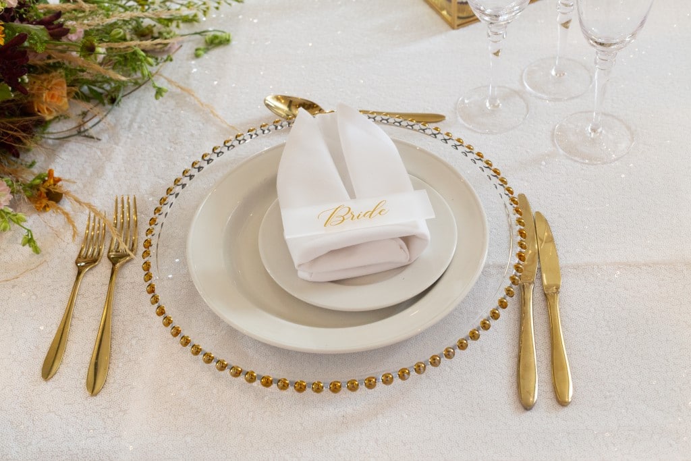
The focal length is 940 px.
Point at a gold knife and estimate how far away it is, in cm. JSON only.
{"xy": [526, 314], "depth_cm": 78.1}
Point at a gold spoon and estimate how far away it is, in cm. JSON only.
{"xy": [315, 109], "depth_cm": 101.7}
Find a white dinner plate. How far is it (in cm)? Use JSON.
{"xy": [292, 316], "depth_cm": 77.8}
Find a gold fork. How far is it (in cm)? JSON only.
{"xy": [117, 260], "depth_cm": 87.3}
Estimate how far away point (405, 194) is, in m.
0.80
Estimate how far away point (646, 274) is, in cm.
82.1
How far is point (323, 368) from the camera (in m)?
0.76
